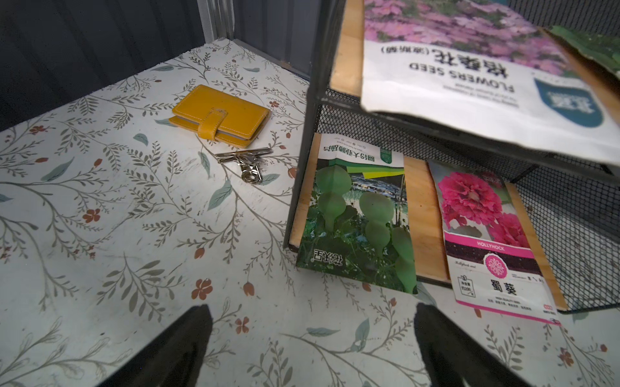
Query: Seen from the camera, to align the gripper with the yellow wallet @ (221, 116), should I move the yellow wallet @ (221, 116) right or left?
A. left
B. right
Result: B
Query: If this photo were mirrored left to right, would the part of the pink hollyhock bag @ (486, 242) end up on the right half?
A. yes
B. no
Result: B
